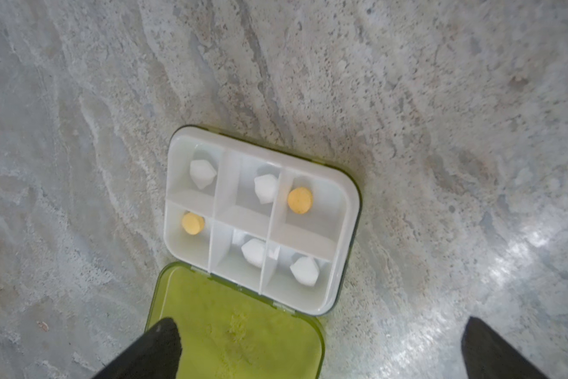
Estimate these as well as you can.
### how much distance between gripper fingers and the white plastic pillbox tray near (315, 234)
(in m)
0.053 m

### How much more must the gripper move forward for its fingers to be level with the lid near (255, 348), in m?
0.045 m

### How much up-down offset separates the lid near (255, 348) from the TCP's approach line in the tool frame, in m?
0.078 m down

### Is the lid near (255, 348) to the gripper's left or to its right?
left

